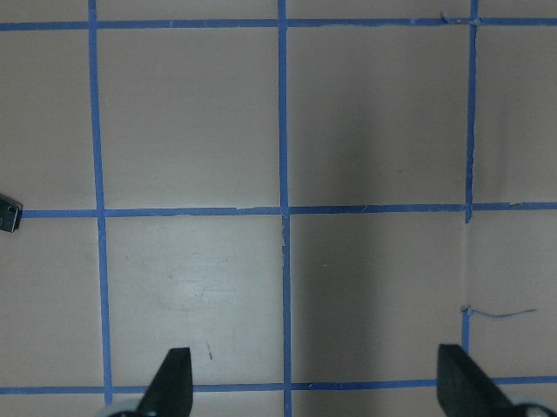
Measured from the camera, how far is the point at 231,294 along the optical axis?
538 millimetres

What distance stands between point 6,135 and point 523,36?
0.678 meters

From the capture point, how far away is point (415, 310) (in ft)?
1.782

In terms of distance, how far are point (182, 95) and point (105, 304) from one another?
0.961 ft

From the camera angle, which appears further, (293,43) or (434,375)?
(434,375)

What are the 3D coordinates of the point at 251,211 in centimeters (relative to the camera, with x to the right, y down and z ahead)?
(-3.9, 0.2, 53.0)

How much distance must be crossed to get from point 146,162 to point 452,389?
1.539 feet

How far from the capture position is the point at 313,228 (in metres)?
0.533

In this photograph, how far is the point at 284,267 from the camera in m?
0.536

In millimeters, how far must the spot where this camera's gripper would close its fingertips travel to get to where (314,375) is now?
424

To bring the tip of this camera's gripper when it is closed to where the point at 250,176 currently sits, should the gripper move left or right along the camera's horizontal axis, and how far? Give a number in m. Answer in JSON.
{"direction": "left", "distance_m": 0.052}

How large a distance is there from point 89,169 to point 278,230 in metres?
0.258

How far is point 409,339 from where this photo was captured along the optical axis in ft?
1.791

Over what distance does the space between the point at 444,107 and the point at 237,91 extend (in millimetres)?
269

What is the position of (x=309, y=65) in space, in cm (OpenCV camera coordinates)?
(3.7, -18.5, 51.7)

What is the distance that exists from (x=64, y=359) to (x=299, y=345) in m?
0.316

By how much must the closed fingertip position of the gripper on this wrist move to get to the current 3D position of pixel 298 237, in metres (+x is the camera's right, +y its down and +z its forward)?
(0.010, -0.021, 0.373)

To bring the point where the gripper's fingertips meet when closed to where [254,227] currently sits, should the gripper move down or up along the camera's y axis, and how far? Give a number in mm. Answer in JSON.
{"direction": "up", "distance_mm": 35}

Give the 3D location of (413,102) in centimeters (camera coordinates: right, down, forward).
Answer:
(17.2, -13.9, 52.2)

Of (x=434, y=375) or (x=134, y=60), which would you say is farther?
(x=434, y=375)

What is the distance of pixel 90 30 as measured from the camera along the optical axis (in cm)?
50.9

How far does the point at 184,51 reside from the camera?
0.513 meters

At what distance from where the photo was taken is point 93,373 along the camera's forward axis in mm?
543

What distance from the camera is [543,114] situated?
1.725 ft
